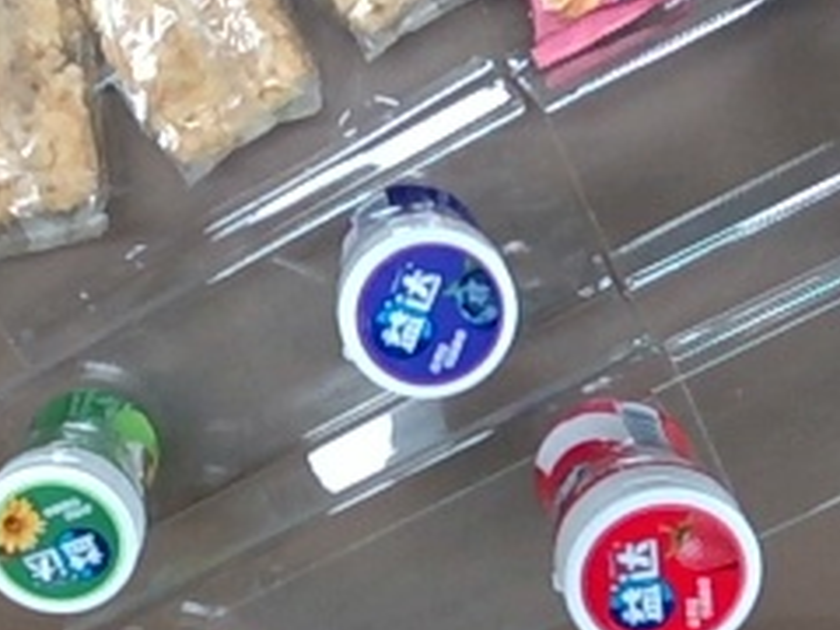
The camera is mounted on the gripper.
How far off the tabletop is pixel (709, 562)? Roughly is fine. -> about 23 centimetres
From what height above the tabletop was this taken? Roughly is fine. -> about 57 centimetres
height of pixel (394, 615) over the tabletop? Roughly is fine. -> about 0 centimetres
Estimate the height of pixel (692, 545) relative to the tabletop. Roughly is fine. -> about 23 centimetres
